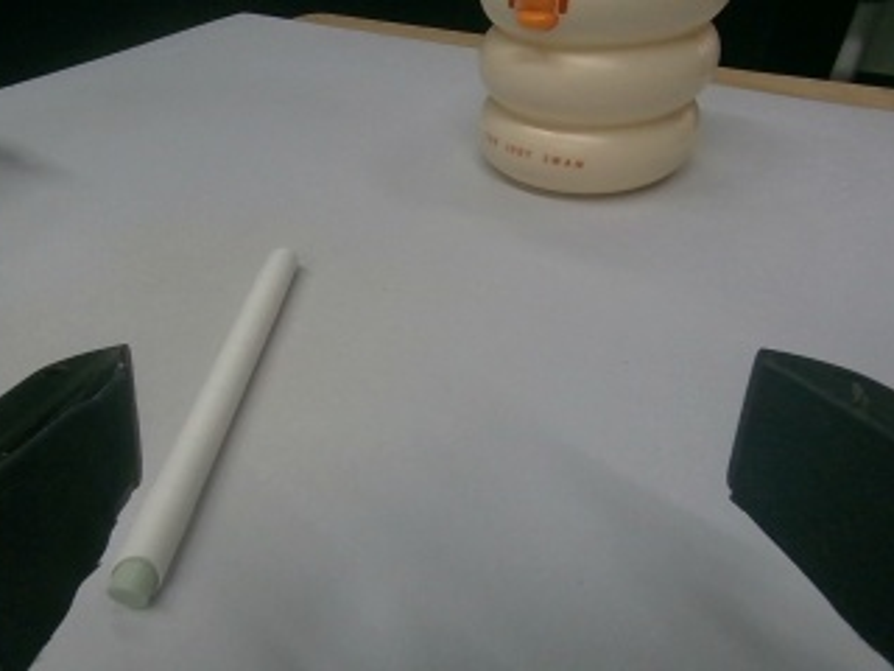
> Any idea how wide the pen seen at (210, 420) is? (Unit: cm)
1.3 cm
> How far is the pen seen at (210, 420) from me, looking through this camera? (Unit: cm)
18.4 cm
